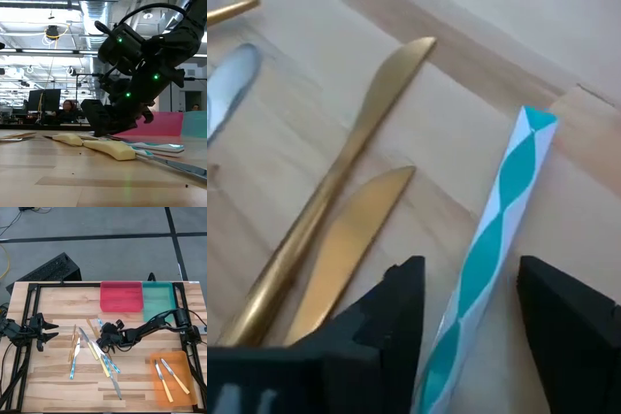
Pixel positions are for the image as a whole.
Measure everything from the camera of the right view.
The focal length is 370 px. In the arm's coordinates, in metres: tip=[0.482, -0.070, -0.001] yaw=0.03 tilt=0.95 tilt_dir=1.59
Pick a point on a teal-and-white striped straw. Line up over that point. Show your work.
Teal-and-white striped straw: at (497, 230)
Where the gripper would land: (474, 275)
Gap right in the image ≈ 0.008 m
Gap up in the image ≈ 0.015 m
Image right, in the arm's axes = (cos(yaw), sin(yaw)) = (cos(0.03), sin(0.03)) = (1.000, 0.030)
Image up, in the arm's axes = (-sin(yaw), cos(yaw)) = (-0.030, 1.000)
Move = gap right · image right + gap up · image up = 0.008 · (1.000, 0.030) + 0.015 · (-0.030, 1.000) = (0.008, 0.015) m
New position = tip + move = (0.482, -0.070) + (0.008, 0.015) = (0.490, -0.055) m
Distance to move = √(0.008² + 0.015²) = 0.017 m
Lined up before moving (within 0.02 m)? 0.017 < 0.02, so yes
